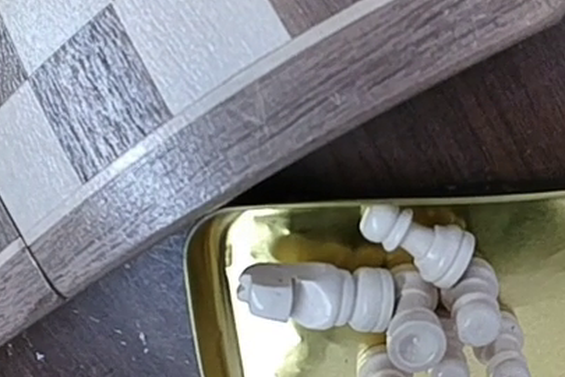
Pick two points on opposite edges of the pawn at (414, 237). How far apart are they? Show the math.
Actual size ≈ 2.9 cm
Edges: (364, 210), (467, 267)
Apparent size = √((467 − 364)² + (267 − 210)²) = 118 px
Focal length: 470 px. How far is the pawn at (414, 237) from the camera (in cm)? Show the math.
Depth = focal length × actual size / apparent size = 470 × 2.9 / 118 = 11.6 cm
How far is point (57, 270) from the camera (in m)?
0.106
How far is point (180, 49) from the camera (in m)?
0.090
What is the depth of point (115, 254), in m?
0.104
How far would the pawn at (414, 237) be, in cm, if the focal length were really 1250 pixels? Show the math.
Depth = focal length × actual size / apparent size = 1250 × 2.9 / 118 = 30.7 cm
